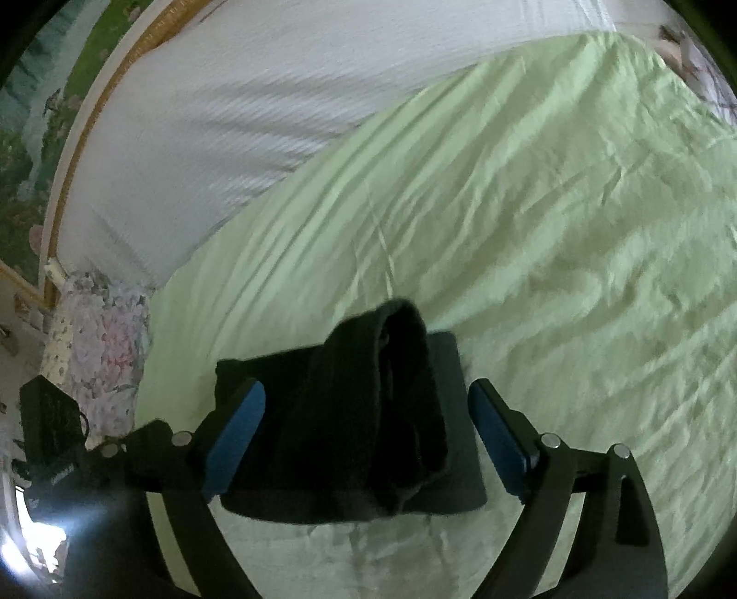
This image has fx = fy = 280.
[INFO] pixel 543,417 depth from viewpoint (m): 0.14
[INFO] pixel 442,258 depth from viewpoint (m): 0.23
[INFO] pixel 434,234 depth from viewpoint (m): 0.25
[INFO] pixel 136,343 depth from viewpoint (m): 0.48
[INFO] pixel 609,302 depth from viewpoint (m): 0.14
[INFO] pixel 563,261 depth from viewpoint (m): 0.17
